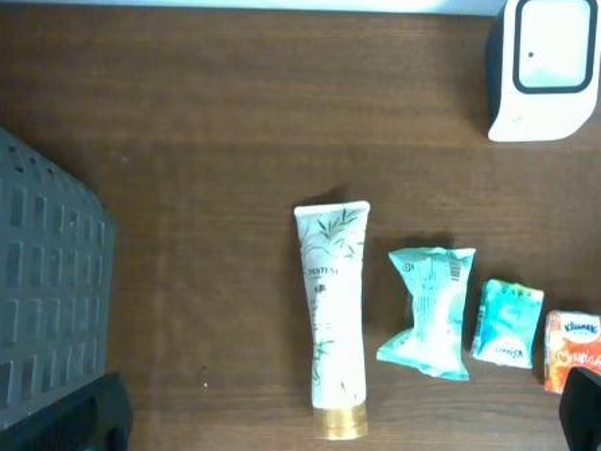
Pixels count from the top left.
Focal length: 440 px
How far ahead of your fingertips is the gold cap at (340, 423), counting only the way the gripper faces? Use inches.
About 7.8 in, forward only.
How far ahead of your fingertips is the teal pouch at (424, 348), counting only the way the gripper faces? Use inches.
About 9.1 in, forward only.
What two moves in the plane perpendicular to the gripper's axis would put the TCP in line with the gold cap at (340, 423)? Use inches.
It's 0.3 in left and 9.3 in down.
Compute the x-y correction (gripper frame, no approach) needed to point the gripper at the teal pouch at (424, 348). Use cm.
Shift 6.6 cm right and 18.1 cm down.
